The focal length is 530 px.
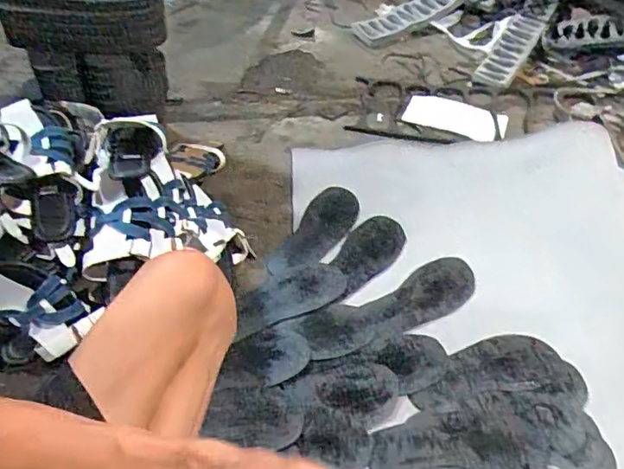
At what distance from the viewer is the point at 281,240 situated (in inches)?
40.26

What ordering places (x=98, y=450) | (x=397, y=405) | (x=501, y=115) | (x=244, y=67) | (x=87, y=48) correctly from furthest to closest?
(x=244, y=67) > (x=501, y=115) > (x=87, y=48) > (x=397, y=405) > (x=98, y=450)

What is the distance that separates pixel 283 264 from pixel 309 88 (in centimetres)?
57.3

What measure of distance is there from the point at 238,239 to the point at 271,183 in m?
0.188

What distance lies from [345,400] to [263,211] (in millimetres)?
416

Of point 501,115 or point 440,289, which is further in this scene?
point 501,115

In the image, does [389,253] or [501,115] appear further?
[501,115]

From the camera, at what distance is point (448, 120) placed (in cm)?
133.8

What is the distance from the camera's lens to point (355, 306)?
915 millimetres

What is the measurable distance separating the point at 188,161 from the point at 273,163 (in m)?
0.189

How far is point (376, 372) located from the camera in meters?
0.834

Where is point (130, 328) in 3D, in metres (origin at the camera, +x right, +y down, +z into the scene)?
(-0.197, 0.102, 0.575)

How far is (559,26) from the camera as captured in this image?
4.898 ft

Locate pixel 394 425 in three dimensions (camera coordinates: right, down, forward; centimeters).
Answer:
(12.1, 27.9, 77.7)

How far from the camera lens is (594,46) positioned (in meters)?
1.450

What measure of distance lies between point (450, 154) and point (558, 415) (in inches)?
23.42

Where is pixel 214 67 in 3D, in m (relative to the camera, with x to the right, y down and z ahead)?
(-0.267, -0.459, 1.457)

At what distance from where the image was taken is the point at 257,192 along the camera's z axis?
108.3cm

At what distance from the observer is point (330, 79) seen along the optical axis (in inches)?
54.31

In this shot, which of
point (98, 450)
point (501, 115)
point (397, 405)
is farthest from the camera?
point (501, 115)

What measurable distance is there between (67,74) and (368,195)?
69.5 cm

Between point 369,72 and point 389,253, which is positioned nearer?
point 389,253

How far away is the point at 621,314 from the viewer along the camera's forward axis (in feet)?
3.108
